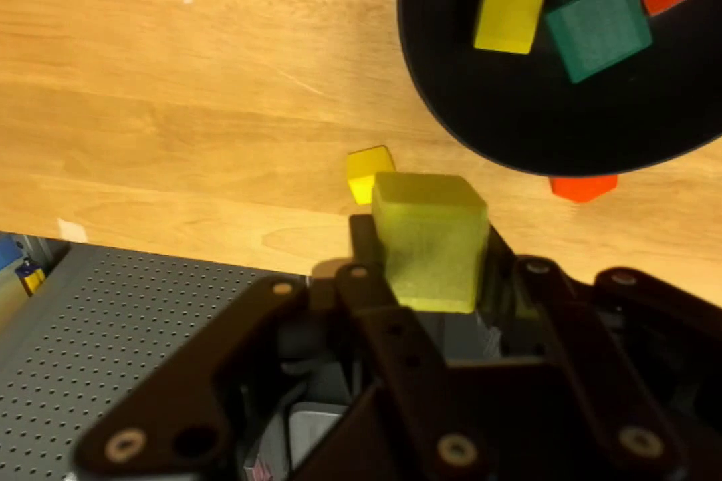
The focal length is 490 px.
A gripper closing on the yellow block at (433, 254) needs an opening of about 31 millimeters.
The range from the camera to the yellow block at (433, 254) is 142 millimeters.
